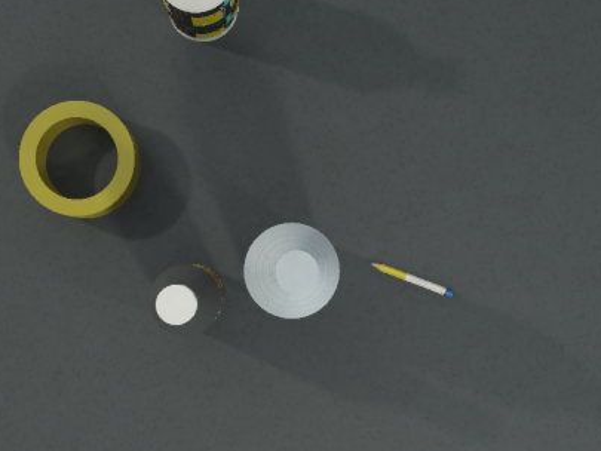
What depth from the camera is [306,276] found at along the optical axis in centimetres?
72.7

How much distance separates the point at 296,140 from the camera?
103.3cm

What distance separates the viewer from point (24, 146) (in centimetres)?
97.5

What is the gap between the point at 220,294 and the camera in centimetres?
89.5

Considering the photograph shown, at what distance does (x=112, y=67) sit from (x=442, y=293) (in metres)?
0.386

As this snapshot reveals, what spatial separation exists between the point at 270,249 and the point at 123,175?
229mm

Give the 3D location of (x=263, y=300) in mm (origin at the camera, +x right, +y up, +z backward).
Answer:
(-29, -59, -827)

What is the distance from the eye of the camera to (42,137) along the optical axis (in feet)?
3.212

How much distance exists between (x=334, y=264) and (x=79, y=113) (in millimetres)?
303

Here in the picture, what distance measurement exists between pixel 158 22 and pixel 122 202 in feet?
0.581

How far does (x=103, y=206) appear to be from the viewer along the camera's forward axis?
97.5cm

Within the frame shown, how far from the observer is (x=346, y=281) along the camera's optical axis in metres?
1.030

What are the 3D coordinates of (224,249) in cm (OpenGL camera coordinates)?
(-7.3, -2.4, -102.6)

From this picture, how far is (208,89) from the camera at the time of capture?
103.1 cm
